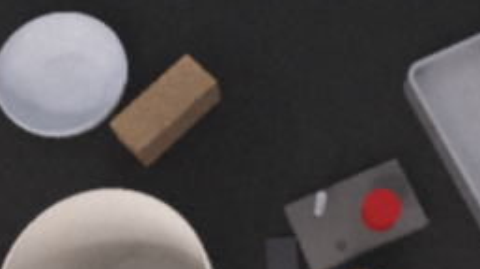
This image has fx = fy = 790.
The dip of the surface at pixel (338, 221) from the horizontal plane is 0°.
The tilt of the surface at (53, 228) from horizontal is 89°.
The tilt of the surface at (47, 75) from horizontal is 1°.
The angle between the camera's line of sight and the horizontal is 71°.
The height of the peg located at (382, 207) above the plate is 21 mm.
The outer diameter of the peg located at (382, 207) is 27 mm.
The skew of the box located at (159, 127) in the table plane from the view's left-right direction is 45°.
